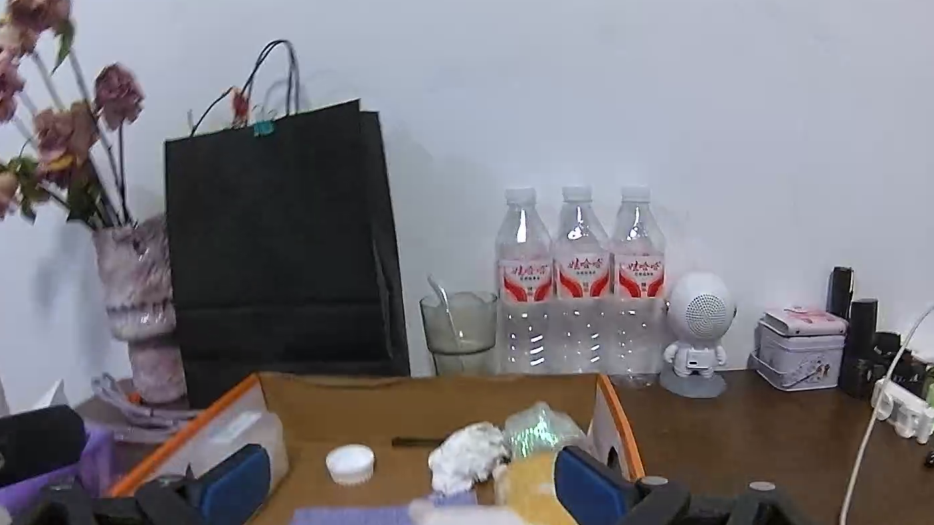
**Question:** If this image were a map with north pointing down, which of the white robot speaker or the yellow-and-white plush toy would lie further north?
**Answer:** the yellow-and-white plush toy

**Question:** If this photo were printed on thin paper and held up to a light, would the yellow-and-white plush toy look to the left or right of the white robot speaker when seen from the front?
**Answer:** left

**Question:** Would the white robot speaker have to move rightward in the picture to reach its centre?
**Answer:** no

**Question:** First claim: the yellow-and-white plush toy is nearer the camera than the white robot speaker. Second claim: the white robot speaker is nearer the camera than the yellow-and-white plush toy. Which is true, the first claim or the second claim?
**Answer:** the first claim

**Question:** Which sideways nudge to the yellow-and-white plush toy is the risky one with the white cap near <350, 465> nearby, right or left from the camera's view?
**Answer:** left

